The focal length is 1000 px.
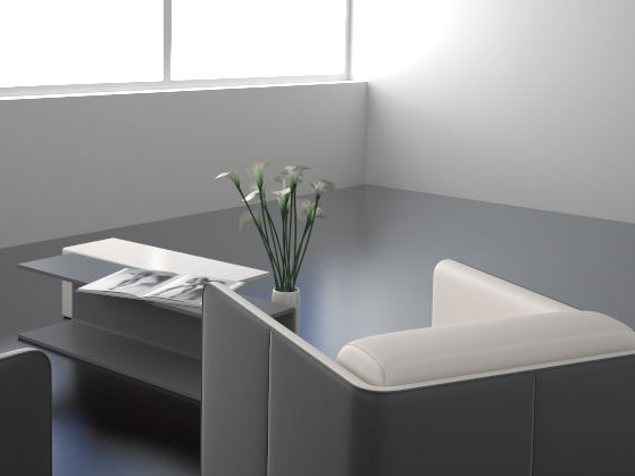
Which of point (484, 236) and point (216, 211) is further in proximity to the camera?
point (216, 211)

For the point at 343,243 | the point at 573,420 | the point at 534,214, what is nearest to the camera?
the point at 573,420

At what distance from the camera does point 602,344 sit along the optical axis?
2.16m

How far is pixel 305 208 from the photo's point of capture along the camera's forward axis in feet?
13.1

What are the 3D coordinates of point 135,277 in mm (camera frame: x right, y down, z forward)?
(-714, 152, 3964)

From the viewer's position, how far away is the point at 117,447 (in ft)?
10.6

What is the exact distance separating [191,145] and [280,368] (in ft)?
15.9

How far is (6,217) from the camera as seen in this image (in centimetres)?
586

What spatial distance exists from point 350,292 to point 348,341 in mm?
785

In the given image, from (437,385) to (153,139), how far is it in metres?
4.97

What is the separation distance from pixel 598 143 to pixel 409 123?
162cm

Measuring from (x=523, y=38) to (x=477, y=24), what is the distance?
405mm

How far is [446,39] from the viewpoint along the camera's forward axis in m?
7.77

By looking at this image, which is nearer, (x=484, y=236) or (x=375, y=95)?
(x=484, y=236)

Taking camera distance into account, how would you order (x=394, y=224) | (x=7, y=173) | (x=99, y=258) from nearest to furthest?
1. (x=99, y=258)
2. (x=7, y=173)
3. (x=394, y=224)

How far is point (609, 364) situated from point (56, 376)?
2349 millimetres

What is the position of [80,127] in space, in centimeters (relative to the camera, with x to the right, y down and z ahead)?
(-148, -68, 615)

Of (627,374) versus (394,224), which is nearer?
(627,374)

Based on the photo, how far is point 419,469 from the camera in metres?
1.94

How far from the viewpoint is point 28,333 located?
4274mm

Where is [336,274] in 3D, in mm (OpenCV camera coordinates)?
(103, 189, 5449)

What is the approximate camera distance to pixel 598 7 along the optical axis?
6945mm

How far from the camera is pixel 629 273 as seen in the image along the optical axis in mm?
5626
